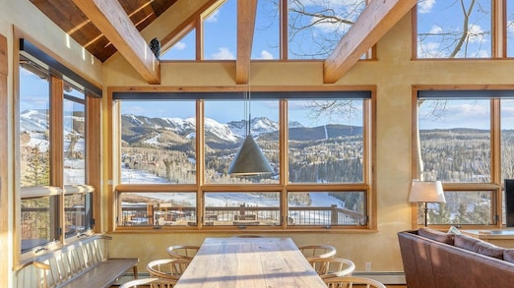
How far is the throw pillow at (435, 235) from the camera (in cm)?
408.6
